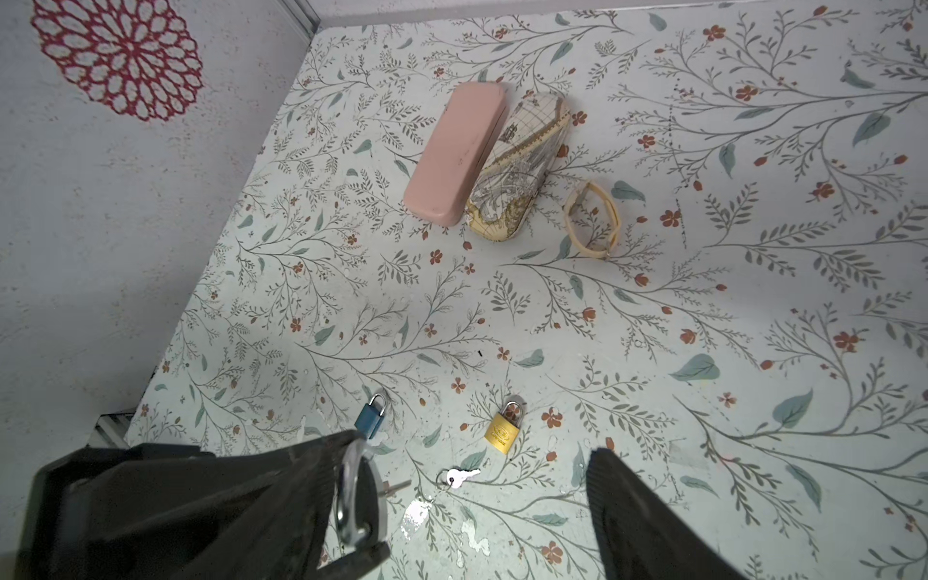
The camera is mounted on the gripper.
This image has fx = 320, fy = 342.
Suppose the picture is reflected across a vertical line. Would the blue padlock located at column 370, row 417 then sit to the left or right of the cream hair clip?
Right
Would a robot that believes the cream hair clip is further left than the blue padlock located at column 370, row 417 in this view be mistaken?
Yes
